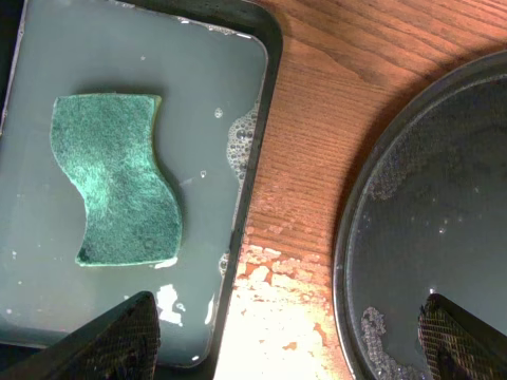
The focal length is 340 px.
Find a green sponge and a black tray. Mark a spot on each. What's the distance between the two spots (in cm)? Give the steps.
Green sponge: at (114, 179), depth ≈ 22.2 cm
Black tray: at (499, 201), depth ≈ 28.8 cm
Gap across the image ≈ 29.1 cm
Depth gap = 28.8 - 22.2 = 6.6 cm
Distance = sqrt(gap across the image^2 + depth gap^2) = sqrt(29.1^2 + 6.6^2) = 29.8 cm
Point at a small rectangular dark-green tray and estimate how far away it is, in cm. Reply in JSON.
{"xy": [257, 63], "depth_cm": 25.8}
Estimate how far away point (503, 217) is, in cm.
28.9
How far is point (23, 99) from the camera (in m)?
0.240
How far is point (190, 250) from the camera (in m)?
0.258
